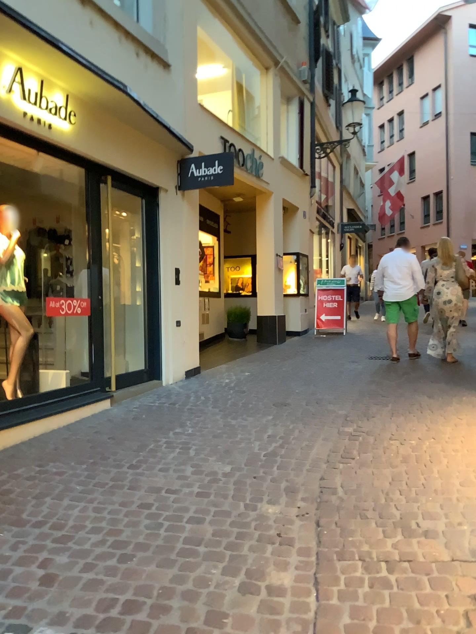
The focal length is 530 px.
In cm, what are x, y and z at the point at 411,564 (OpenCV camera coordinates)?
(76, 111, 229)

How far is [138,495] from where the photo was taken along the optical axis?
3.05 metres

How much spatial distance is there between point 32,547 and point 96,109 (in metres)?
3.76

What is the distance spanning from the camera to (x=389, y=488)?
10.1 ft

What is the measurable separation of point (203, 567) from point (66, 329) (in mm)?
3091

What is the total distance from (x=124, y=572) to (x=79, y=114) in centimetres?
374

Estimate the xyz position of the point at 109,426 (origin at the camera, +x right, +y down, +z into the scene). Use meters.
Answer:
(-1.07, 0.97, 4.43)

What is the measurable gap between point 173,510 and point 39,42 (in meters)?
3.26

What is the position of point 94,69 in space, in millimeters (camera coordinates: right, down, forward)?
(-1127, -1903, 4160)

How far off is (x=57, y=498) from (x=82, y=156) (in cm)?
296

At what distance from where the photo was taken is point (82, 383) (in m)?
4.98

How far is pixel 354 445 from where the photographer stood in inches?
152

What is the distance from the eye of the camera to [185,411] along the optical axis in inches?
194

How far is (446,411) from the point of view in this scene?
4523 mm

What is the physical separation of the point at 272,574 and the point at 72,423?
8.78 ft

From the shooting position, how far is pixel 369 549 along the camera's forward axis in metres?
2.43

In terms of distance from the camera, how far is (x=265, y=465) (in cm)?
352

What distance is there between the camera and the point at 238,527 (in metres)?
2.68
